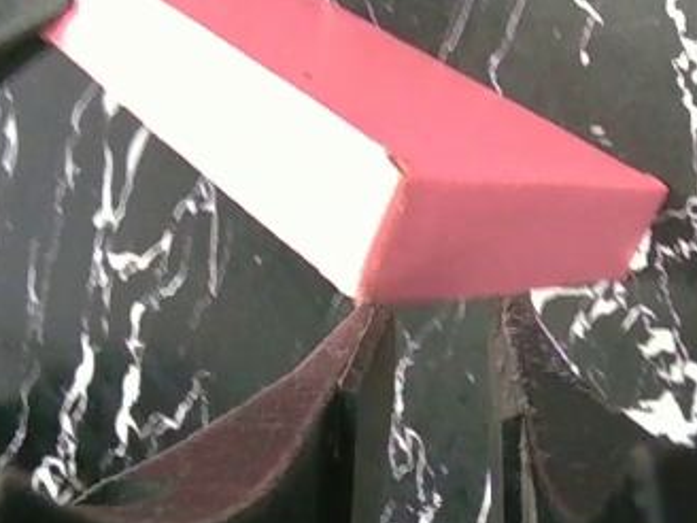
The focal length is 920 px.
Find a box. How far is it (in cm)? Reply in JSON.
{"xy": [432, 149], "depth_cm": 15.5}
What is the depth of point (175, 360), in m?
0.32
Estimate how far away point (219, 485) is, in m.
0.07
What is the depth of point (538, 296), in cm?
22.3
